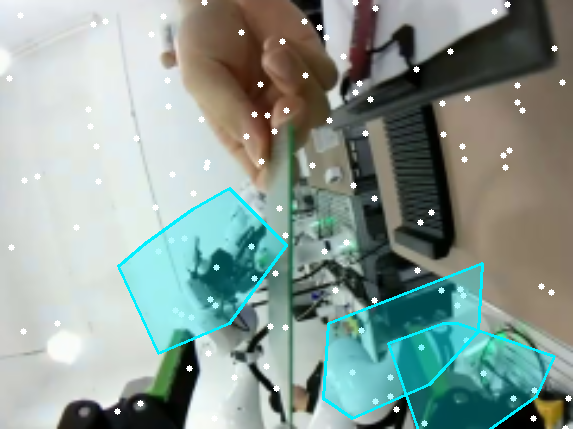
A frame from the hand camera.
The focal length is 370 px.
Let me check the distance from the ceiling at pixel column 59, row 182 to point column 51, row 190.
Around 0.5 ft.
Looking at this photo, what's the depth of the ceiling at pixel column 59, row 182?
Roughly 11.6 ft from the viewpoint.
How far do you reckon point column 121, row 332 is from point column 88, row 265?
Best guess: 3.0 ft.
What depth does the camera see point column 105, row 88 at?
About 11.5 ft.
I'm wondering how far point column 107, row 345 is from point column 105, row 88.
9.9 ft or so.
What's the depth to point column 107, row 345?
12.9 ft, roughly.
